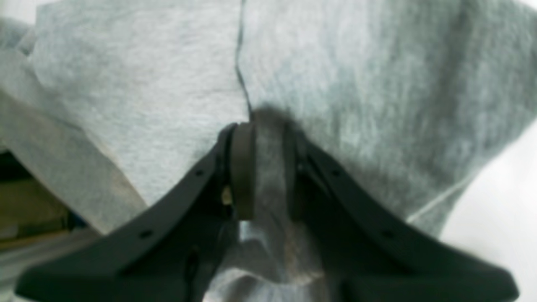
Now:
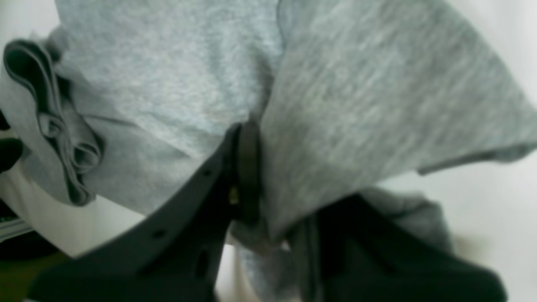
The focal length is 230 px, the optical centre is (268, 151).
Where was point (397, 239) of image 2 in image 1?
on the gripper
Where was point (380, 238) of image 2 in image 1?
on the gripper
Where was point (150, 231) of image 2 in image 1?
on the gripper
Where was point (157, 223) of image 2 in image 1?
on the gripper
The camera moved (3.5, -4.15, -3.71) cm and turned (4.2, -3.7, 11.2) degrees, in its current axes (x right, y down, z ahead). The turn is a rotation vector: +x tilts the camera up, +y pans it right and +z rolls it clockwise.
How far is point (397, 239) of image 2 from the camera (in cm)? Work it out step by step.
In image 1: it moves with the camera, so can't triangulate
Depth ≈ 5.5 cm
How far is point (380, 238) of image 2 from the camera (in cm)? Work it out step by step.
In image 1: it moves with the camera, so can't triangulate
Depth ≈ 5.5 cm
